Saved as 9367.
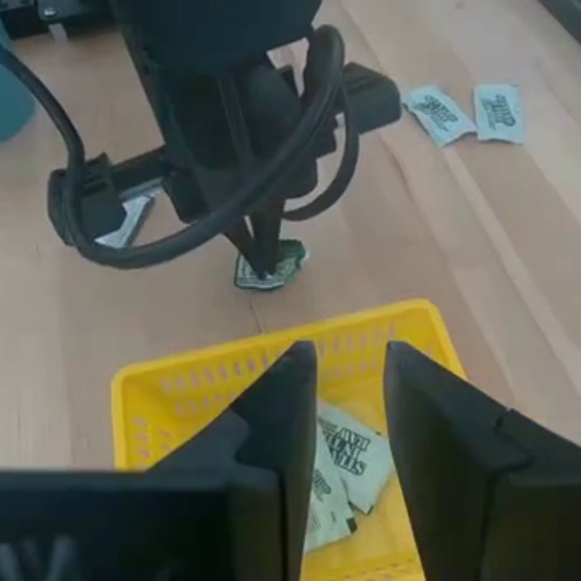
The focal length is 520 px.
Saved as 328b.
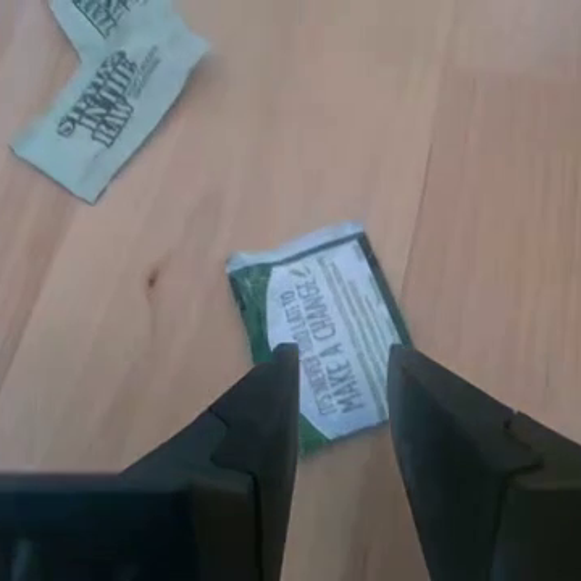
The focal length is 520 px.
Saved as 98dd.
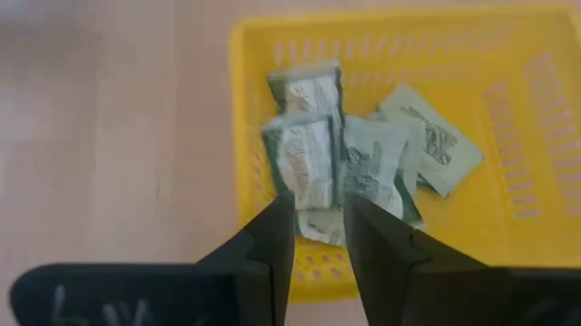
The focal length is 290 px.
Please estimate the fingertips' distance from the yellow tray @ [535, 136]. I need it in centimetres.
12.0 centimetres
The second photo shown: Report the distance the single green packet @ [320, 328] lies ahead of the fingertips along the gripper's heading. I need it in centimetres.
2.0 centimetres
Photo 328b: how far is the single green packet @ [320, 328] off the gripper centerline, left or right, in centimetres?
left 0.5 centimetres
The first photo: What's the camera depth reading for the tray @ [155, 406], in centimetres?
25.2 centimetres
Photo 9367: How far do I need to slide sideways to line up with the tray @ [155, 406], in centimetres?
left 8.0 centimetres
